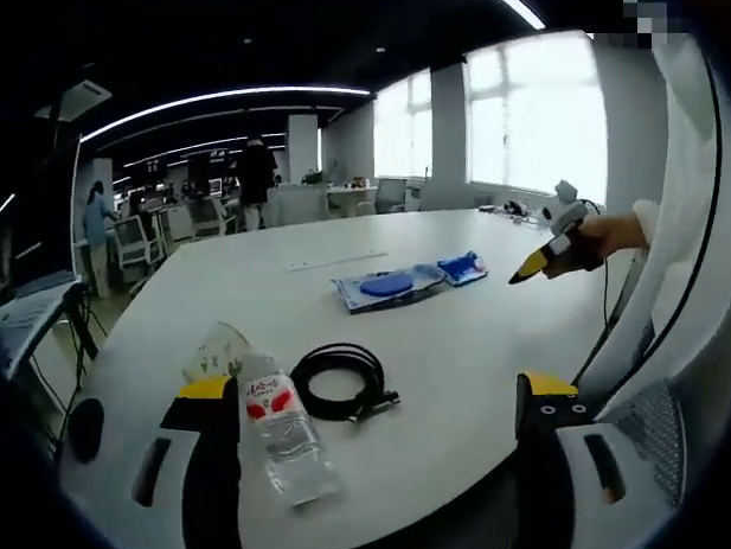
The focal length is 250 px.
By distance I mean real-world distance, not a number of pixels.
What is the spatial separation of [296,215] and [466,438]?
177.5 cm

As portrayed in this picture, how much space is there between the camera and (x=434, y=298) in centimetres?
45.9

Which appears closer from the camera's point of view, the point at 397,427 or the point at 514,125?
the point at 397,427

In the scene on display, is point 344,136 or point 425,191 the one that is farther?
point 344,136

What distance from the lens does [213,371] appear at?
21.9cm

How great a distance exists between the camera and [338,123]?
18.923 ft

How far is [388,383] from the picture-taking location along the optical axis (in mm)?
272

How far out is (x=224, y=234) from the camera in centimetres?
253.0

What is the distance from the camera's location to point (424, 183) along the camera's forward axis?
3.40m

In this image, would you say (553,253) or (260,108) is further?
(260,108)

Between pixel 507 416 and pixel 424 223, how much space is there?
99.1 centimetres

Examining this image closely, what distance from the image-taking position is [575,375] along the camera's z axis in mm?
228

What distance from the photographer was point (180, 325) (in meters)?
0.37

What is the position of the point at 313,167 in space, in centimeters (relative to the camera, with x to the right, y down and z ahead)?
(-133.2, -266.3, 579.4)

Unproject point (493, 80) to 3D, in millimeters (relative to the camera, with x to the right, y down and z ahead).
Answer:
(1426, -2211, 1914)

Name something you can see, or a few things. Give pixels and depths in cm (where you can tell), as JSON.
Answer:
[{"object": "pad package", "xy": [388, 286], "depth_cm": 47.8}, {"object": "thin white strip", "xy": [340, 261], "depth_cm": 66.3}, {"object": "clear water bottle", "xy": [281, 438]}, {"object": "crumpled clear wrapper", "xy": [216, 349]}, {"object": "coiled black cable", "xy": [339, 382]}, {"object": "white table", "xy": [465, 343], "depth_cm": 33.1}]

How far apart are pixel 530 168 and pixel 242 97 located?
5096 millimetres

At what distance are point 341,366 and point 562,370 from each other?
30.2cm
